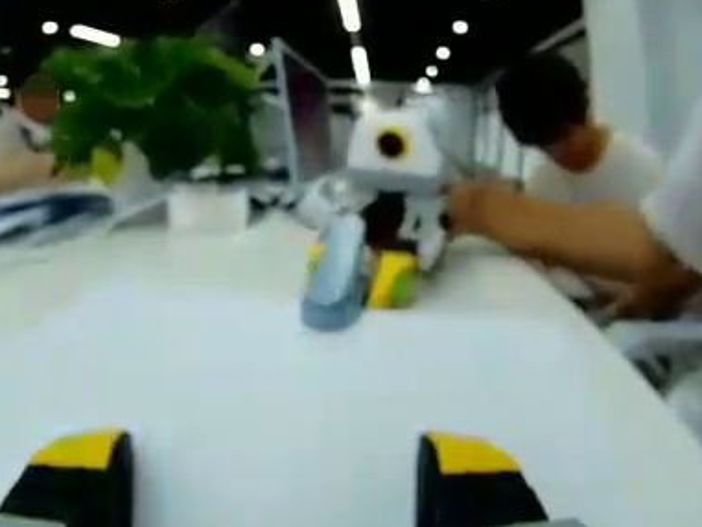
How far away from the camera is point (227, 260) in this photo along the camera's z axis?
1.067ft

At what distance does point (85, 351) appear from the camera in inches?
6.32

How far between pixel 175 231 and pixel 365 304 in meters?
0.290

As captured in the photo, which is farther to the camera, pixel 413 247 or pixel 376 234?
pixel 376 234

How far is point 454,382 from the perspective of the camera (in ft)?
0.555

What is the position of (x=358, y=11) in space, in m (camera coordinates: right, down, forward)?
(0.199, -3.052, 4.120)

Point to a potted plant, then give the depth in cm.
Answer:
(161, 115), 38.5 cm

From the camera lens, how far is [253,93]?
51.1 cm

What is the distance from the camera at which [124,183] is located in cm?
47.8

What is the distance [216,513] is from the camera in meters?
0.090

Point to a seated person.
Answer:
(566, 179)

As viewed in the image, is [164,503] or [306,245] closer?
[164,503]

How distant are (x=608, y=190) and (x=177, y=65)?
78.7 cm

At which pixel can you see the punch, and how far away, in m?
(336, 271), 0.203 m

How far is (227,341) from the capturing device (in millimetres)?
191

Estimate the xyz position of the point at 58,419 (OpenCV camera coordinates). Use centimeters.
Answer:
(-10.8, 6.1, 11.0)

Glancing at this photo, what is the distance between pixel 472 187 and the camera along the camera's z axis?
1.313ft

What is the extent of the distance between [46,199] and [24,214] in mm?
56

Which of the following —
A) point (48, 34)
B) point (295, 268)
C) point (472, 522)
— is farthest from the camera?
point (48, 34)

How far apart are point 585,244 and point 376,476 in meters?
0.325
